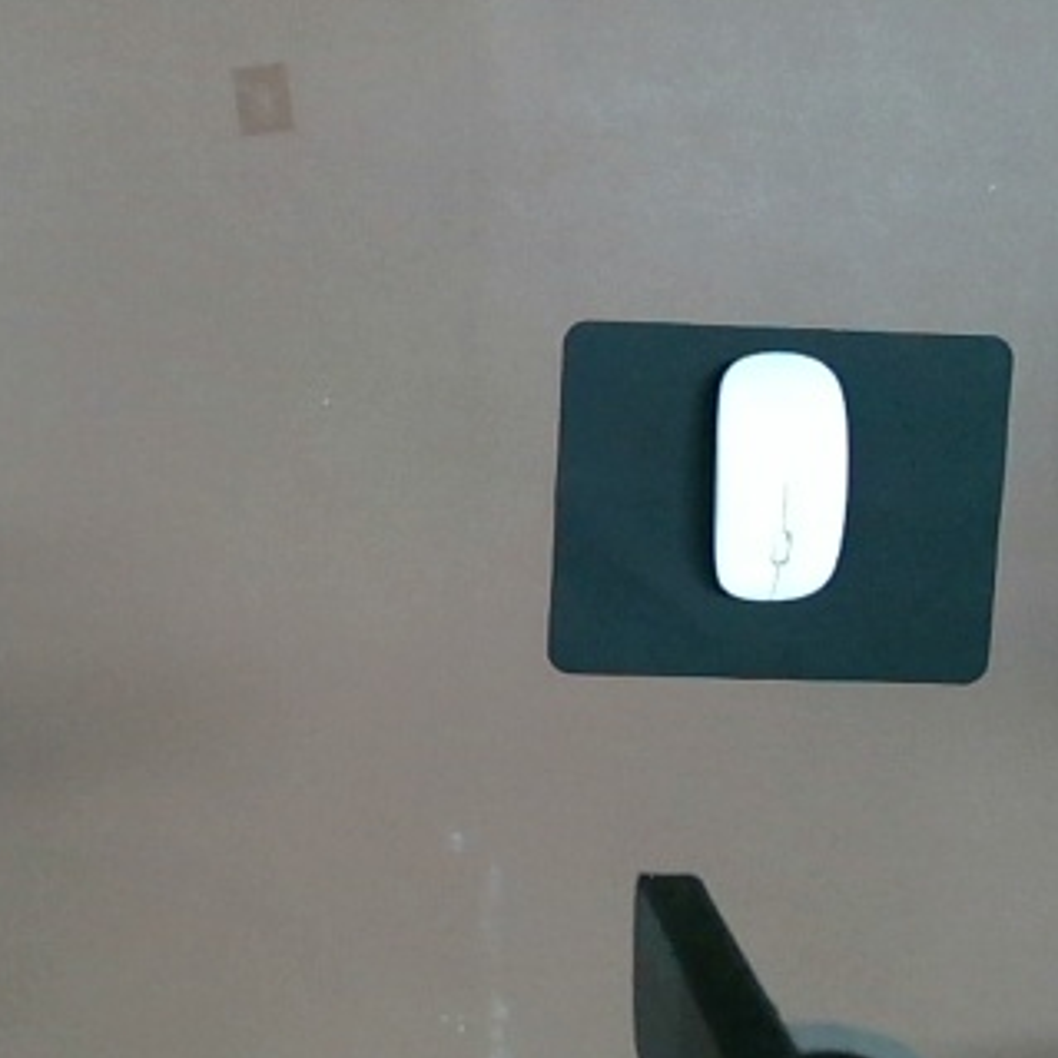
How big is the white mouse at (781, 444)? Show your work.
True span ≈ 11.2 cm
Endpoints: (781, 353), (781, 598)
Apparent span = 598 − 353 = 245 px
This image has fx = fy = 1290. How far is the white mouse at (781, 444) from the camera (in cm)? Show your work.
Depth = focal length × true span / apparent span = 1290 × 11.2 / 245 = 59.0 cm
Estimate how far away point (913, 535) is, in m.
0.594
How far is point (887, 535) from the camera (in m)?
0.594
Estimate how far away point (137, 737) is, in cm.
59.3
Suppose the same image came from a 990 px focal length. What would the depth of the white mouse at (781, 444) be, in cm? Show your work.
Depth = focal length × true span / apparent span = 990 × 11.2 / 245 = 45.3 cm
